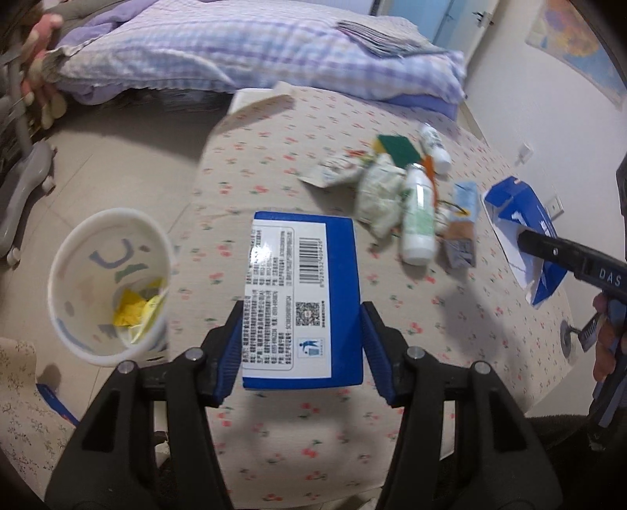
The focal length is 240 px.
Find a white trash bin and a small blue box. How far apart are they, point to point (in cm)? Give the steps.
White trash bin: at (118, 250), depth ≈ 28.1 cm
Small blue box: at (301, 326), depth ≈ 10.5 cm
Offset across the image ≈ 27.6 cm
Depth offset = 28.1 − 10.5 = 17.6 cm
Distance = √(offset across the image² + depth offset²) = √(27.6² + 17.6²) = 32.7 cm
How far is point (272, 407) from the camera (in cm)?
16.1
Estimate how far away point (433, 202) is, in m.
0.238
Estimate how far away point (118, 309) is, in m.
0.315
